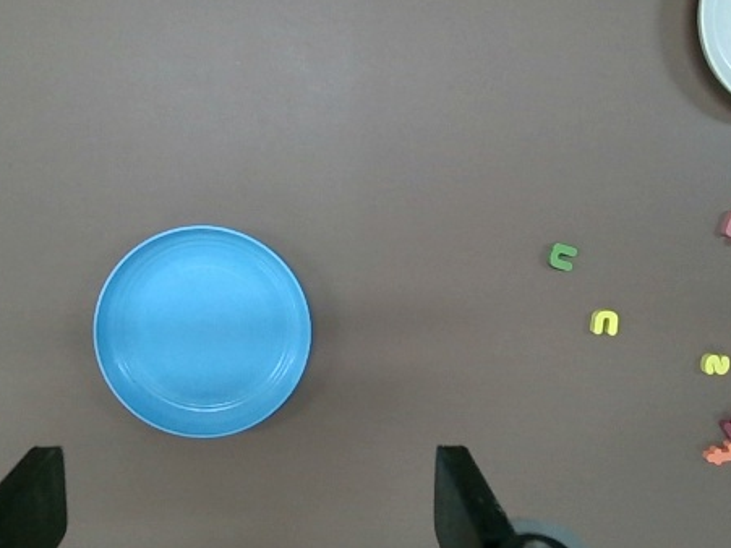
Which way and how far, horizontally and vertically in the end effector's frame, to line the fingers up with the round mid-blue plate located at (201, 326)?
The sideways and vertical offset from the gripper's axis to the round mid-blue plate located at (201, 326) is 7.5 cm left and 7.4 cm down.
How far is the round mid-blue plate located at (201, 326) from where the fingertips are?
Around 43.4 cm to the round mid-blue plate located at (201, 326).
